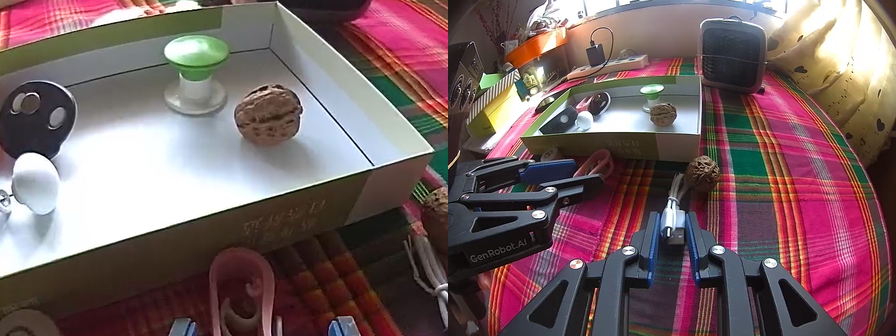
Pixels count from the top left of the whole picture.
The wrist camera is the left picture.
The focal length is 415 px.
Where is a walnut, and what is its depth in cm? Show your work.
Pixel: (268, 115)
Edges: (238, 131), (300, 100)
Apparent size = √((300 − 238)² + (131 − 100)²) = 69 px
Physical size ≈ 3.2 cm
Depth = focal length × physical size ÷ apparent size = 415 × 3.2 ÷ 69 = 19.2 cm
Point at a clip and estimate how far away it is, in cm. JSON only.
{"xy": [244, 317], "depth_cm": 13.6}
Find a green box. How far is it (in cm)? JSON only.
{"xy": [128, 264], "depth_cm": 12.3}
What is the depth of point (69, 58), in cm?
19.7
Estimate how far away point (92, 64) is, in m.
0.207
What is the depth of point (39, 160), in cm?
14.8
